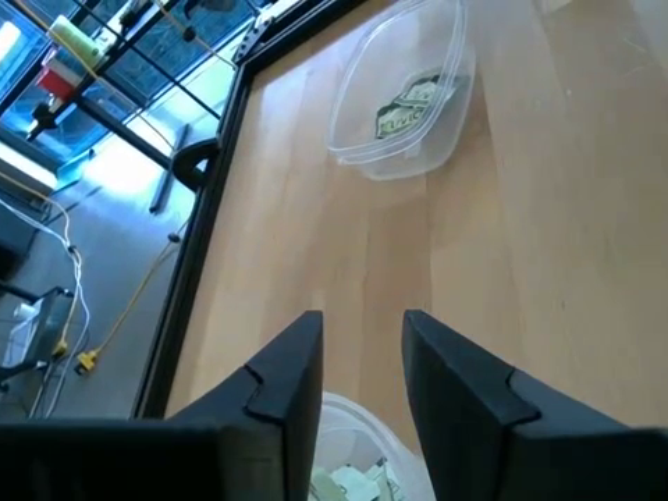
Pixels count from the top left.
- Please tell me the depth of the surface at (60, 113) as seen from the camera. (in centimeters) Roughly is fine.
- I'd estimate 222 cm.
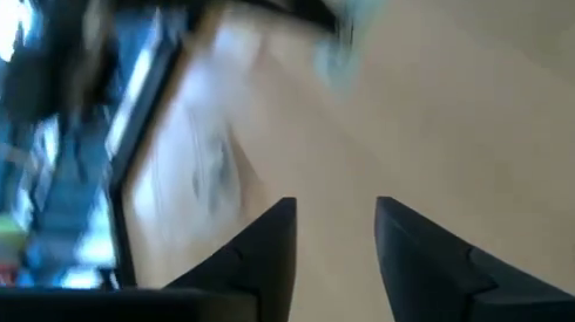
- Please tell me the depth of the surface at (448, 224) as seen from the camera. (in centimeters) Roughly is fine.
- I'd estimate 20 cm.
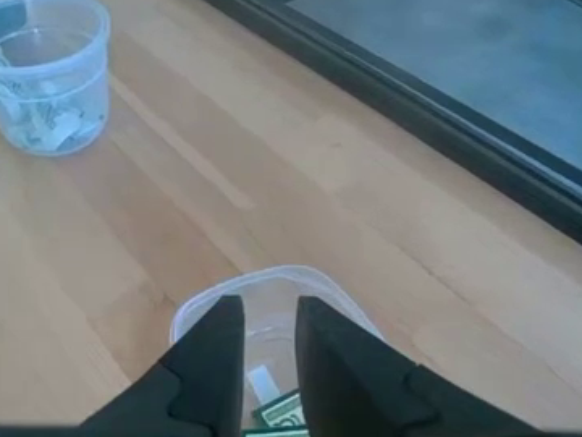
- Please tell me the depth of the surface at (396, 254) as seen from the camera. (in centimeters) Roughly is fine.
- I'd estimate 36 cm.
